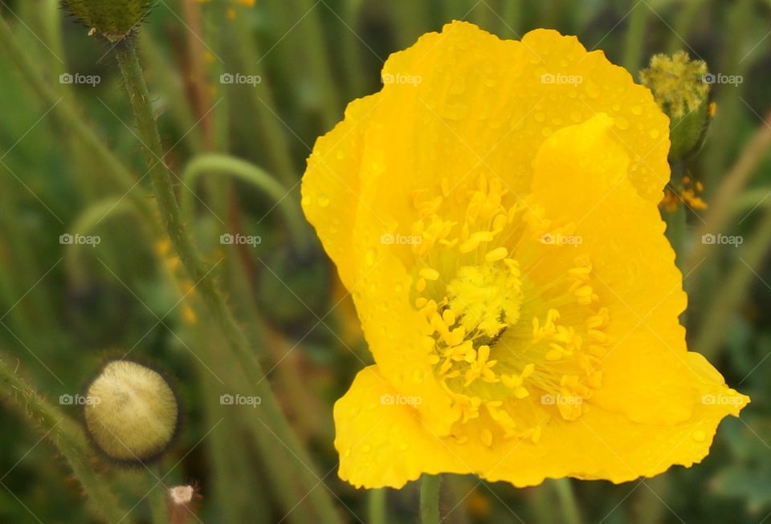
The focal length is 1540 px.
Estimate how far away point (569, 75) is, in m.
0.22
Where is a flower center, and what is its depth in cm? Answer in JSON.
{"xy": [506, 310], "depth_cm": 22.5}
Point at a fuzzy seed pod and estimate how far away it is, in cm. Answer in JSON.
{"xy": [131, 412], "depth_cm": 20.8}
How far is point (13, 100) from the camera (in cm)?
32.0
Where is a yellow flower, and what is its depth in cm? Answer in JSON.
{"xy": [508, 269], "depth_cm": 23.3}
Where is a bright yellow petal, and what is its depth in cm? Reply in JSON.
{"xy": [521, 462], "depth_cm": 20.5}
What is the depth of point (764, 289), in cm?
31.2
